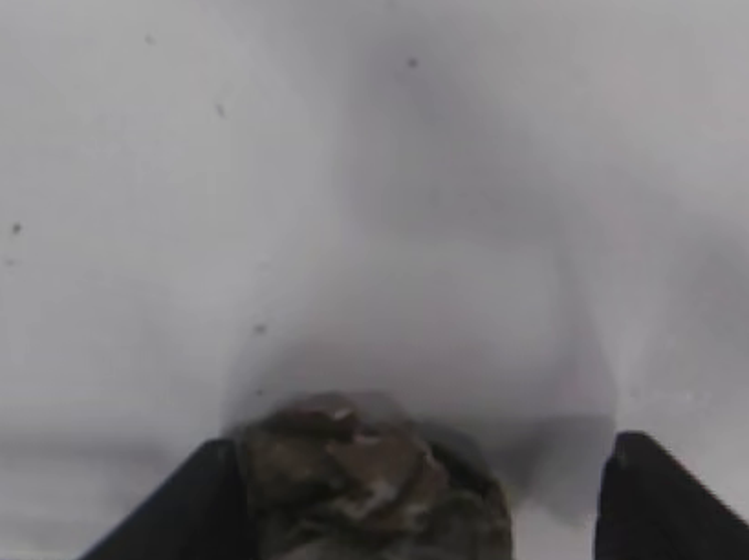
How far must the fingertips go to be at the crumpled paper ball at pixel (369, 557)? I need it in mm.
Roughly 17 millimeters.

